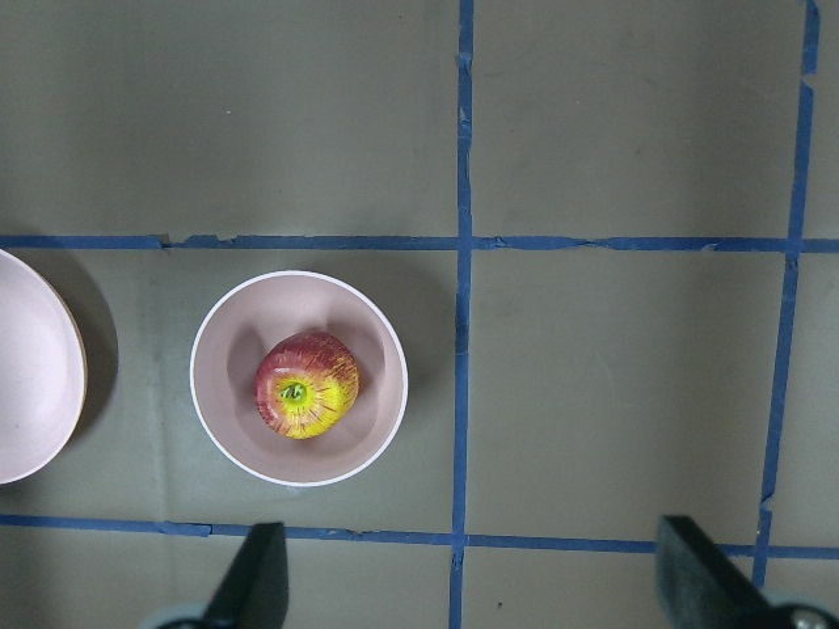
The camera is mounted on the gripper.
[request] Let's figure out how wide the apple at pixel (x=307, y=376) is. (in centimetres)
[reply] approx. 7.4 centimetres
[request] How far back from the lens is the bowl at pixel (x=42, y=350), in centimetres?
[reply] approx. 48.7 centimetres
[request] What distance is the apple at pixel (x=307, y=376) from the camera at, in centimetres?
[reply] approx. 40.3 centimetres
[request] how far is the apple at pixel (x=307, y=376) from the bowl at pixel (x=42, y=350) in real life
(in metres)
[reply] approx. 0.246 metres
